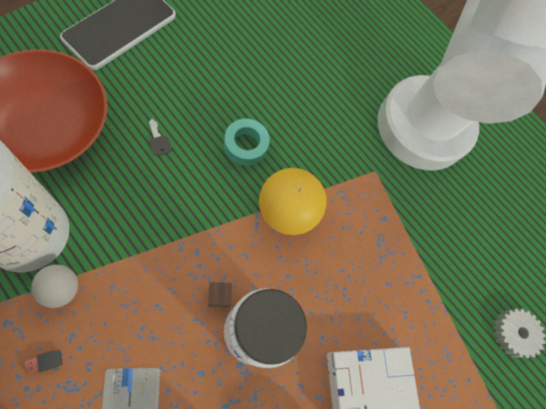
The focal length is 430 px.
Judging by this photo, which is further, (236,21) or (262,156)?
(236,21)

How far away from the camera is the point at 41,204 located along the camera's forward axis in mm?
383

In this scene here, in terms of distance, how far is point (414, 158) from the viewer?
547 millimetres

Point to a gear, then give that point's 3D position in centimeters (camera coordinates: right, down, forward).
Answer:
(526, 329), at (29.0, 14.4, 50.8)

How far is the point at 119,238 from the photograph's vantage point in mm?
474

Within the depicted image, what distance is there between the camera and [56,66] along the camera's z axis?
1.652 feet

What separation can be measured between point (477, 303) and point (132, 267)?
1.321 ft

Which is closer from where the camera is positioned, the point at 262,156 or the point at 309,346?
the point at 309,346

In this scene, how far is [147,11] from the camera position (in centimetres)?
56.9

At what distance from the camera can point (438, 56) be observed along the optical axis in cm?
63.8

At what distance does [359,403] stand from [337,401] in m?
0.022

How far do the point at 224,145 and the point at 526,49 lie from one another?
32.0 centimetres

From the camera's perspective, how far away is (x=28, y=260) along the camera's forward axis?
1.365 feet

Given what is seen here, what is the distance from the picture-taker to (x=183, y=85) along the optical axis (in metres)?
0.551

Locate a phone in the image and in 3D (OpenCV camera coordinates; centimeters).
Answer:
(115, 29), at (-20.5, -22.8, 55.2)

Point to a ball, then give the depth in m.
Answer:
(54,286), 0.407 m

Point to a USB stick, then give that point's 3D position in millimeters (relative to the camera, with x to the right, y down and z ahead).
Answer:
(44, 362), at (-226, 156, 415)

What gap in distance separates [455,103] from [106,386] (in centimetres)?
45.9

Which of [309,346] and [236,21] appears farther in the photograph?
[236,21]

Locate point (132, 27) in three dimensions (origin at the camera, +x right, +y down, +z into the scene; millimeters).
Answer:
(-185, -232, 557)

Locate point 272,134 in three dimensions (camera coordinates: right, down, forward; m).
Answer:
(-0.001, -0.090, 0.550)
